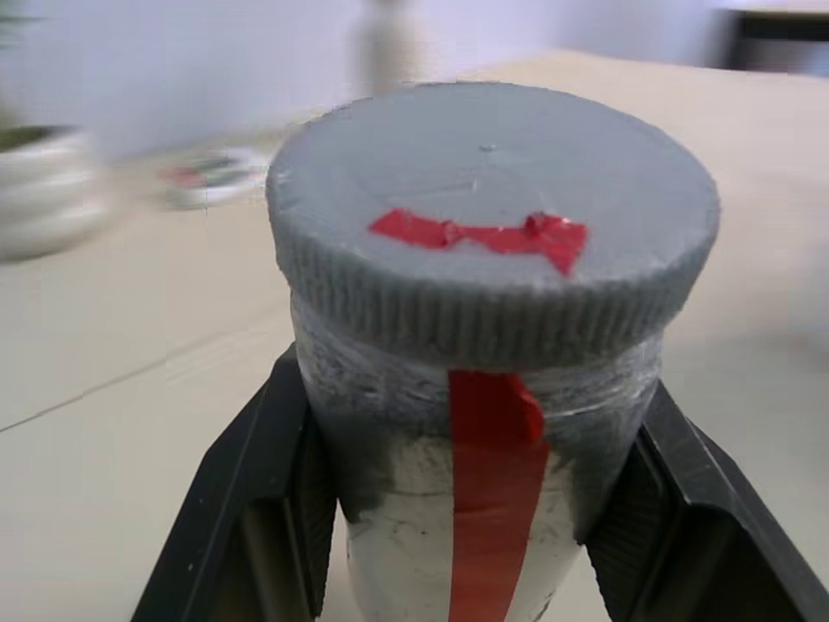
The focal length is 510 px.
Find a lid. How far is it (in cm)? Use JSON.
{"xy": [492, 220], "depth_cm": 5.3}
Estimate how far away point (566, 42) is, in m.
0.82
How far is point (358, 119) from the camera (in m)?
0.06
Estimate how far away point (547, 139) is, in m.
0.06
